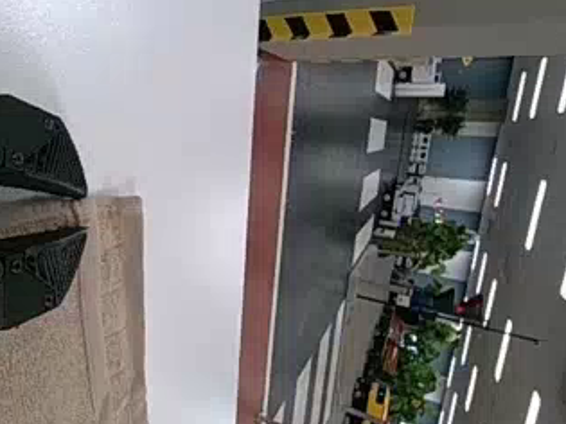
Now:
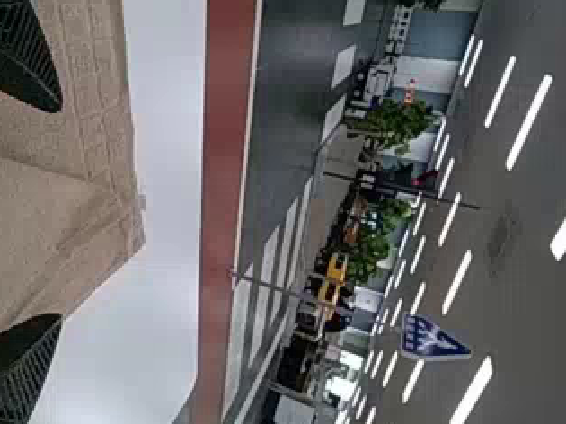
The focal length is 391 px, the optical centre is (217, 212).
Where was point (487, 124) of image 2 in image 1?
[528, 247]
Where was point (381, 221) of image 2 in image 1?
[423, 346]
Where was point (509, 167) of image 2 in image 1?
[565, 296]
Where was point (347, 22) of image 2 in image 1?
[370, 149]
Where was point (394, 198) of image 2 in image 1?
[434, 320]
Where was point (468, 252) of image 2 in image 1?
[535, 393]
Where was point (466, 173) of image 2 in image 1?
[513, 296]
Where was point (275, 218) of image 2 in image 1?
[308, 348]
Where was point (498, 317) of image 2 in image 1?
out of view
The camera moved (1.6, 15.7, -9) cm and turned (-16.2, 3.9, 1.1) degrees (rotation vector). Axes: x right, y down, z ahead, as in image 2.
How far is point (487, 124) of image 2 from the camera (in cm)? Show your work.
Same point in image 1: (528, 247)
Lens distortion: small
With the camera's turn undone = (528, 247) rotated by (16.2, -3.9, -1.1) degrees = (491, 131)
Parallax in y = 131 - 124 = 7 px, too small to triangulate
Depth ≈ 734.1 cm
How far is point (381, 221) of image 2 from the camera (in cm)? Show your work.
Same point in image 1: (423, 346)
Lens distortion: small
With the camera's turn undone = (423, 346) rotated by (16.2, -3.9, -1.1) degrees = (382, 225)
Parallax in y = 225 - 221 = 4 px, too small to triangulate
Depth ≈ 1261.2 cm
